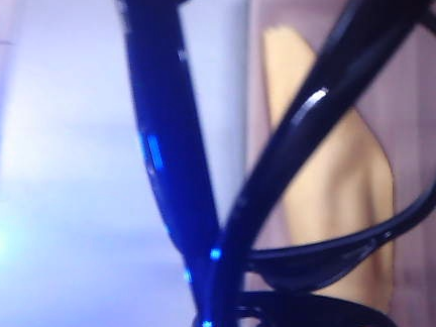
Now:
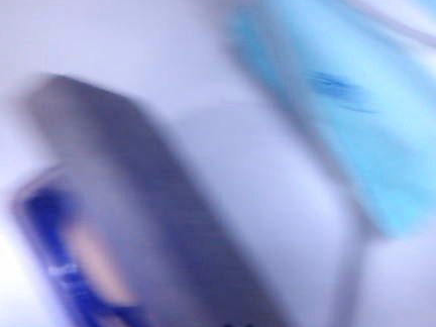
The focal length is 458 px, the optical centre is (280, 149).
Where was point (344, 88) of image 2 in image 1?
out of view
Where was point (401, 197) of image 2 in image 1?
out of view
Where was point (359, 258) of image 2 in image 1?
out of view
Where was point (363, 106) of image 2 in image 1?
out of view
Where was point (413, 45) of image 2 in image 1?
out of view
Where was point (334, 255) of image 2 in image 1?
out of view
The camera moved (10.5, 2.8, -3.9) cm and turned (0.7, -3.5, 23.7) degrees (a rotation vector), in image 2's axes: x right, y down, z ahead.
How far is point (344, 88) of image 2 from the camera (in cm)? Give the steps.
Match in image 1: out of view, so can't triangulate
Depth by eye ≈ 17.8 cm
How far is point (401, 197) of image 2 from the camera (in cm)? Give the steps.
Match in image 1: out of view, so can't triangulate
Depth by eye ≈ 17.9 cm
